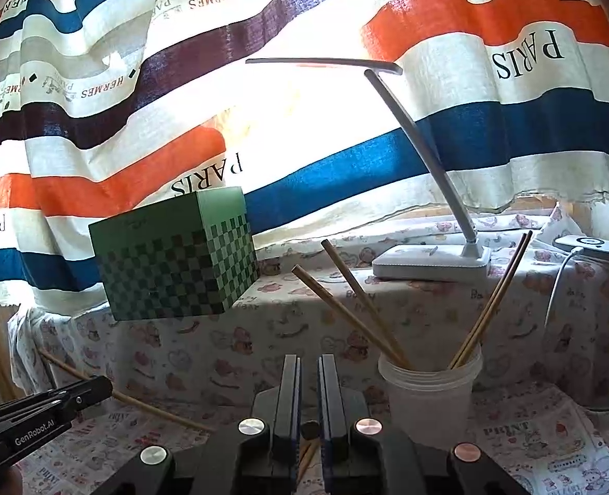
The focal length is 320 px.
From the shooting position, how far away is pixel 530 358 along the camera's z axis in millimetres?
289

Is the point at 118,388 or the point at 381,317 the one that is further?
the point at 118,388

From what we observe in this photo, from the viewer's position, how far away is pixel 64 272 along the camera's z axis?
421 millimetres

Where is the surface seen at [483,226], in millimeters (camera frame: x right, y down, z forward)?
(252, -35, 399)

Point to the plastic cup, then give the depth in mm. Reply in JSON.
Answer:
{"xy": [428, 399], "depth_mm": 225}

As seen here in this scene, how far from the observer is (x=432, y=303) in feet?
0.999

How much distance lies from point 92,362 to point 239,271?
1.041ft

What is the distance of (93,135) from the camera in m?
0.407

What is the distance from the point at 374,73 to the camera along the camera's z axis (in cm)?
31.4

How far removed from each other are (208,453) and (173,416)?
0.363m

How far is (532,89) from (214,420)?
554mm

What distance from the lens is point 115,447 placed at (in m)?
0.289

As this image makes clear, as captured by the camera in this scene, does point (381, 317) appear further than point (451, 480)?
Yes

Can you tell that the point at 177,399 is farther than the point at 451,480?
Yes

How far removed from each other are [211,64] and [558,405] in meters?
0.606

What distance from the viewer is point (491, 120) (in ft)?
0.835

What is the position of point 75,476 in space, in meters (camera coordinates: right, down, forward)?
(-0.274, 0.256, 0.224)

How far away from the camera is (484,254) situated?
0.297 m

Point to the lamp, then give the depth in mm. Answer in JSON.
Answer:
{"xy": [428, 264], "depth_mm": 307}
